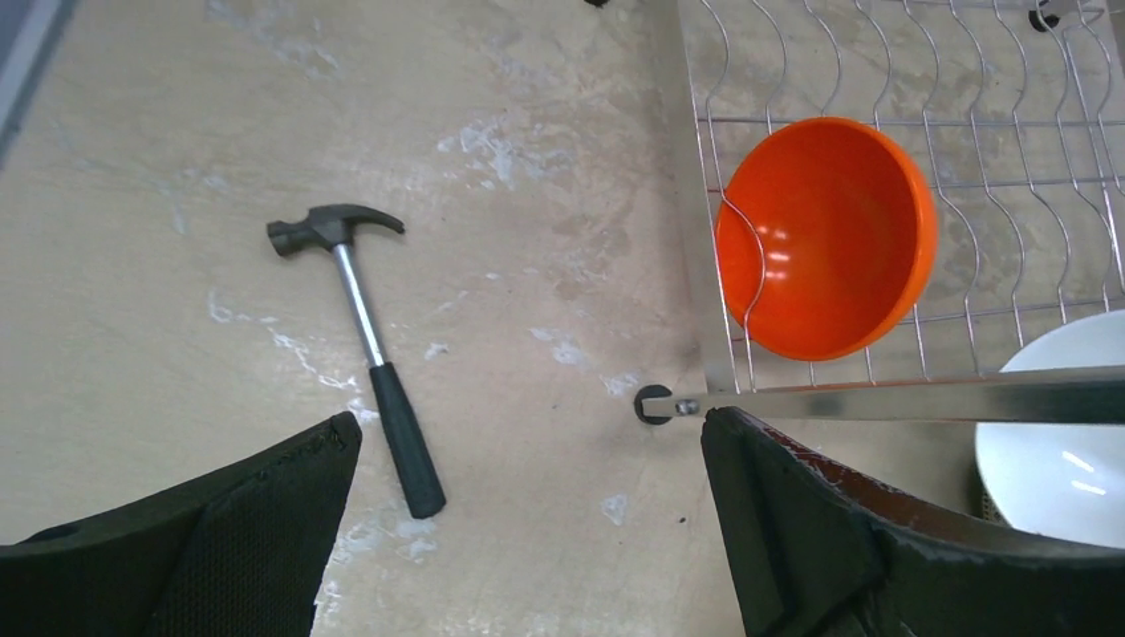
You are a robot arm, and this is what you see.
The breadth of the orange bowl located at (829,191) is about 0.104 m.
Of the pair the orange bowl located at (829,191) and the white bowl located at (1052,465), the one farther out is the white bowl.
